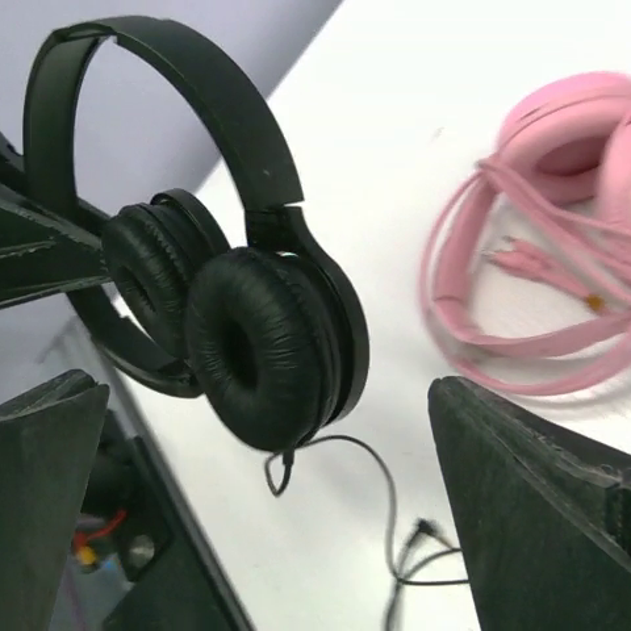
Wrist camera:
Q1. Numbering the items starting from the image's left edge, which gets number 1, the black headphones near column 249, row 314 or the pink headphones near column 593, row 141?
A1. The black headphones.

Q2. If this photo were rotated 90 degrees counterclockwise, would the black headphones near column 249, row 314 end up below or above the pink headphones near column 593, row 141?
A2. Below.

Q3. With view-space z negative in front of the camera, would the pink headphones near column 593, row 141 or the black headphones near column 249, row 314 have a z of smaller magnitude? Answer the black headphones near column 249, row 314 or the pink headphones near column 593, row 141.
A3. The black headphones.

